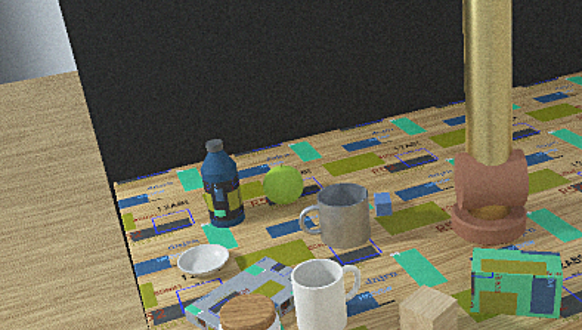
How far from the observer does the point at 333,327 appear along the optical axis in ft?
3.007

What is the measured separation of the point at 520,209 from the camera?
110.6 centimetres

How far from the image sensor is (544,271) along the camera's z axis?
87.9 centimetres

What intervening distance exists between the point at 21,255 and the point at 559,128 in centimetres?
211.7

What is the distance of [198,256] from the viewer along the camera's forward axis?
114.3 centimetres

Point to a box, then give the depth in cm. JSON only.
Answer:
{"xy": [516, 283], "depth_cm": 88.7}

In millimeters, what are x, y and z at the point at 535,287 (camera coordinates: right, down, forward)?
(341, 171, 882)

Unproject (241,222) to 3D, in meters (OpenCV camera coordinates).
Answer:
(-0.094, 0.111, 1.248)

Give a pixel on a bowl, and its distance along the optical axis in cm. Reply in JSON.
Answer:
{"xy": [203, 259], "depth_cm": 113.8}

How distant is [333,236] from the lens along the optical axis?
3.668ft

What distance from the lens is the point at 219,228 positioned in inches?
48.73

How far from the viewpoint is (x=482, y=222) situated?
3.551 feet

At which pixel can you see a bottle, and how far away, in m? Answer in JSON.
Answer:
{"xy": [222, 187], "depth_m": 1.200}

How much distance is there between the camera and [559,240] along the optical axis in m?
1.068
